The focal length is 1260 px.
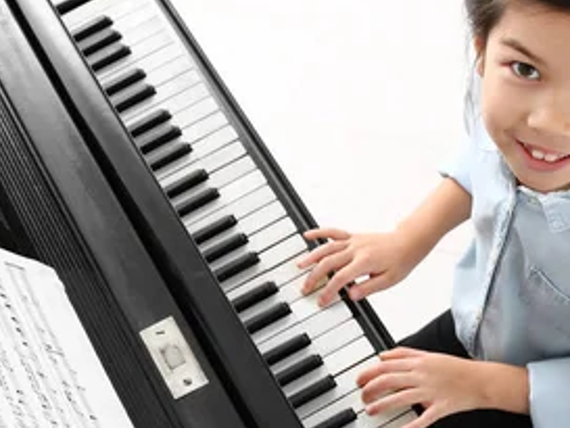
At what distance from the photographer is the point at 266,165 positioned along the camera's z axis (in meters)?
1.82

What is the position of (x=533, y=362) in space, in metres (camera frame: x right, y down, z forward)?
(0.34, 0.20, 1.71)

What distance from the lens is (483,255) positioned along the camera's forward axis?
176 cm

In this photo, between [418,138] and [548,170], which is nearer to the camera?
[548,170]

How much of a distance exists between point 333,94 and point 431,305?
64 centimetres

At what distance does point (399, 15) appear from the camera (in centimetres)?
319

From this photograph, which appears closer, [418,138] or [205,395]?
[205,395]

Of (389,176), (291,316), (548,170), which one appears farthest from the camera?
(389,176)

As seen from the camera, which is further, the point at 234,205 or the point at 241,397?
the point at 234,205

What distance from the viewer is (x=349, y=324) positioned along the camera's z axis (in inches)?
66.7

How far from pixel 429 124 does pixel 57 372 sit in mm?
1820

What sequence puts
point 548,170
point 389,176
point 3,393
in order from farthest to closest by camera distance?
1. point 389,176
2. point 548,170
3. point 3,393

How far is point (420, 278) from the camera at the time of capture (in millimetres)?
2731

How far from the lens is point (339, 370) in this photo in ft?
5.42

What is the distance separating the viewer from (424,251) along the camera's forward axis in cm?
191

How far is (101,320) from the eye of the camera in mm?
1510

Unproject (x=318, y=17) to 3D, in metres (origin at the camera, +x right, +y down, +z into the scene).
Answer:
(0.08, -0.50, 3.21)

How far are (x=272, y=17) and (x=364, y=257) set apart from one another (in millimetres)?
1561

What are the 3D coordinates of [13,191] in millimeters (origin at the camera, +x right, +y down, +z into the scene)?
(-346, -29, 1613)

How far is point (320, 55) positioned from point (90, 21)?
1.21 m

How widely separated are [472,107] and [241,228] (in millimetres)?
364

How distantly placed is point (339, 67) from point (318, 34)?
0.12 meters

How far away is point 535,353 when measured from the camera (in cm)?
172
